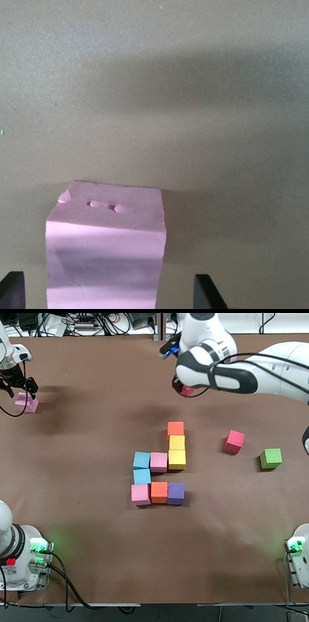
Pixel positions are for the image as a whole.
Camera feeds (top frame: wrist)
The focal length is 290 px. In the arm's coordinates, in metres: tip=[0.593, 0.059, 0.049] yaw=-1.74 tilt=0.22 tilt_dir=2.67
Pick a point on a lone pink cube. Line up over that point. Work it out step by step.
Lone pink cube: pixel (105, 251)
Spot straight below the gripper: (109, 288)
Error right in the picture ≈ -0.001 m
Error up in the picture ≈ 0.027 m
Picture right, in the arm's axes = (cos(yaw), sin(yaw)) = (cos(-1.74), sin(-1.74)) = (-0.168, -0.986)
Picture up, in the arm's axes = (-sin(yaw), cos(yaw)) = (0.986, -0.168)
Move = error right × picture right + error up × picture up = -0.001 × (-0.168, -0.986) + 0.027 × (0.986, -0.168) = (0.027, -0.004) m
Goal = tip + move = (0.593, 0.059) + (0.027, -0.004) = (0.620, 0.055) m
Length of the move = √(0.027² + (-0.004)²) = 0.027 m
Lined up before the move (within 0.02 m)? 0.027 ≥ 0.02, so no
